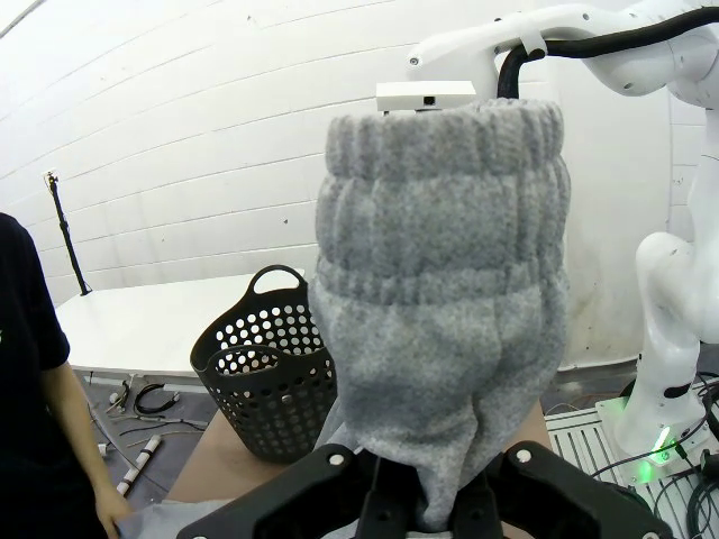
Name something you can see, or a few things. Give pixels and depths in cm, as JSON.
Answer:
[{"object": "pants", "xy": [444, 291], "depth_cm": 7.6}]

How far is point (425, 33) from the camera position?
4.649 ft

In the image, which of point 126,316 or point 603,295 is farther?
point 603,295

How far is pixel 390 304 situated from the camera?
0.08m

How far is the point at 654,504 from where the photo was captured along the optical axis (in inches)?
18.51

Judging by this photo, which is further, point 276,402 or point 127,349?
point 127,349

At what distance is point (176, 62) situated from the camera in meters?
1.52

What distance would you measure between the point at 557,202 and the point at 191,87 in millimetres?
1872

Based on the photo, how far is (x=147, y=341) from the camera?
1.05m

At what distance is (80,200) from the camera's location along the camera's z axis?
1.85m

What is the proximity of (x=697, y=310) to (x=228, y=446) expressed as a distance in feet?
2.43

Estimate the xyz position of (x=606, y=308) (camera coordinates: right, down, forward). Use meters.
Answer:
(1.155, 0.161, 1.650)

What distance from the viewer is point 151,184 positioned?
1.77 m

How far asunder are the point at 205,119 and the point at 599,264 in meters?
1.86

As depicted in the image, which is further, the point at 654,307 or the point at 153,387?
the point at 153,387

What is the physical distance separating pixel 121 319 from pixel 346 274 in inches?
55.91

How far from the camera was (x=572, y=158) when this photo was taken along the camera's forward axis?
4.726ft

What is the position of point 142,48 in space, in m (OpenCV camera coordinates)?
(-1.011, -1.051, 1.503)
